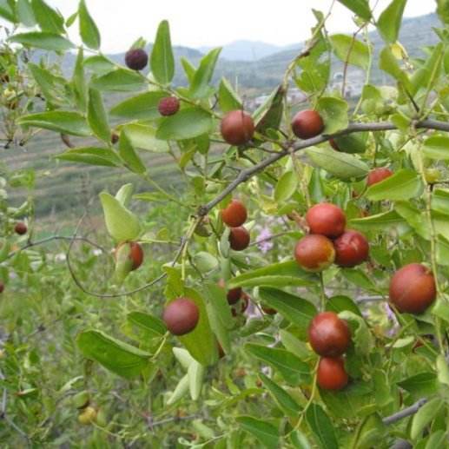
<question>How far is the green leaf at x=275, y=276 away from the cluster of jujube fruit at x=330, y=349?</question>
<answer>They're about 1.6 in apart.</answer>
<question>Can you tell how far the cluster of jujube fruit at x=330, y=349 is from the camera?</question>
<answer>Around 17.4 in.</answer>
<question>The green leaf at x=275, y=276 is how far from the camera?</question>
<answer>Close to 17.6 in.</answer>
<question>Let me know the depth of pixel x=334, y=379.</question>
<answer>I'd say 18.1 in.</answer>
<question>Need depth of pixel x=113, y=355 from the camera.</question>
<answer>Depth: 18.6 in.</answer>
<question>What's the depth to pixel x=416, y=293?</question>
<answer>I'd estimate 16.9 in.</answer>
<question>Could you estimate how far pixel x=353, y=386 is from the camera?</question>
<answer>That's 18.7 in.</answer>
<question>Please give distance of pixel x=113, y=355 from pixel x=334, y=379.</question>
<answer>Approximately 4.1 in.</answer>
